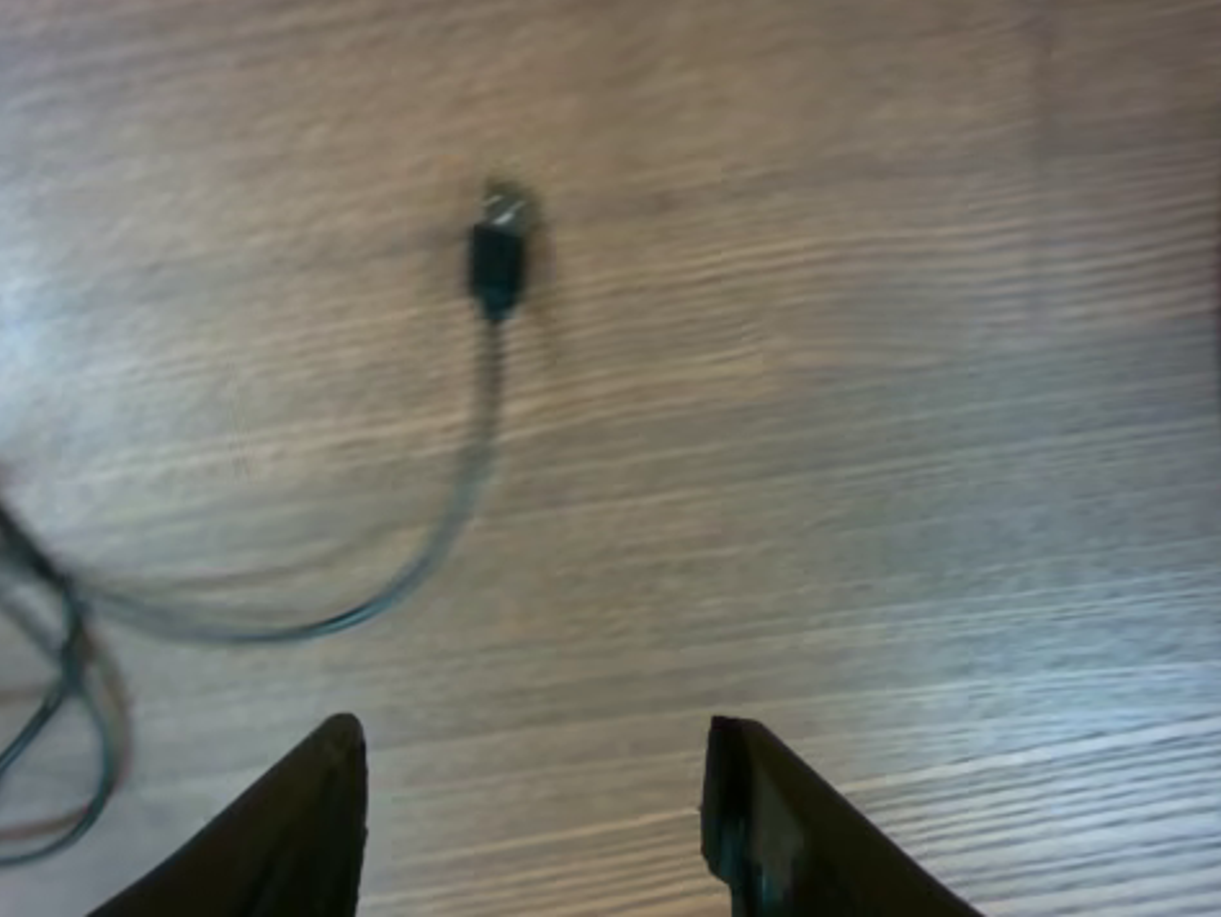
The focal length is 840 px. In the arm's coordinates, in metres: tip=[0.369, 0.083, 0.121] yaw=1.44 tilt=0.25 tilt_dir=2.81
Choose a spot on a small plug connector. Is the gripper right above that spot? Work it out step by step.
Small plug connector: pixel (495, 271)
Spot straight below the gripper: (524, 494)
Error right in the image ~ -0.008 m
Error up in the image ~ 0.058 m
Image right, in the arm's axes = (cos(yaw), sin(yaw)) = (cos(1.44), sin(1.44)) = (0.130, 0.991)
Image up, in the arm's axes = (-sin(yaw), cos(yaw)) = (-0.991, 0.130)
Move = error right * image right + error up * image up = -0.008 * (0.130, 0.991) + 0.058 * (-0.991, 0.130) = (-0.059, 0.000) m
Goal = tip + move = (0.369, 0.083) + (-0.059, 0.000) = (0.310, 0.083) m
Distance to move = sqrt((-0.059)**2 + 0.000**2) = 0.059 m
Lined up (within 0.02 m)? 0.059 >= 0.02, so no
